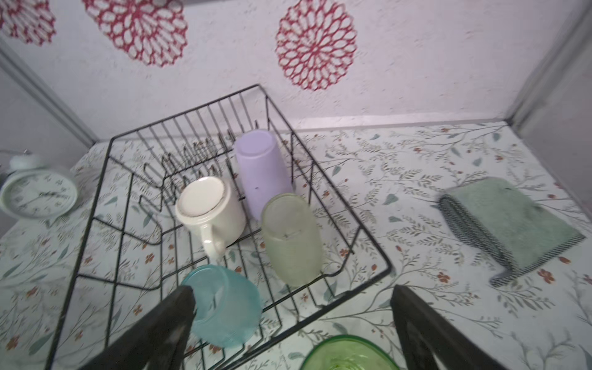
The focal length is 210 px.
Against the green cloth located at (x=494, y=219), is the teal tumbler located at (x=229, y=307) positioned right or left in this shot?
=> Left
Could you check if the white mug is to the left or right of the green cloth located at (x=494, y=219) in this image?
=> Left
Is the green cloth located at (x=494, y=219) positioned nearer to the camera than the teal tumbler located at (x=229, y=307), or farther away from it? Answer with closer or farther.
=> Farther
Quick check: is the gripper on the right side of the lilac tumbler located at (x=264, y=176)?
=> Yes
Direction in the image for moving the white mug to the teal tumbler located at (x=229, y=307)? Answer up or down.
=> Down
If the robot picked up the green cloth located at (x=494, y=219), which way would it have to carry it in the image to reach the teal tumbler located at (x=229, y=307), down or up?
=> Down
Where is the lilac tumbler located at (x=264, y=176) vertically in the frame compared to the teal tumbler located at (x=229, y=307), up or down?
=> Up
